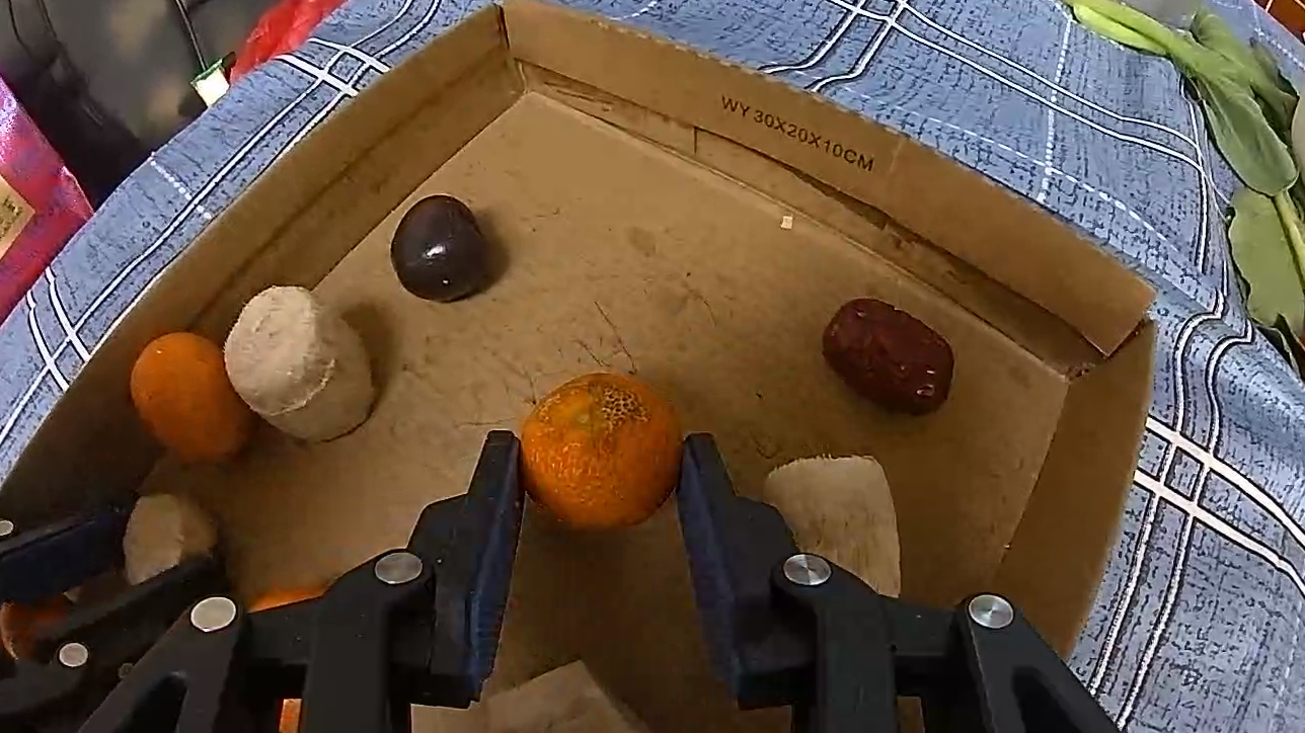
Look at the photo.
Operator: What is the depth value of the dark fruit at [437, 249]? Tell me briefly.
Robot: The distance between the lens and the dark fruit at [437, 249] is 15.0 cm.
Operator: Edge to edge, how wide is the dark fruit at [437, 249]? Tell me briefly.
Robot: Side to side, the width of the dark fruit at [437, 249] is about 2.4 cm.
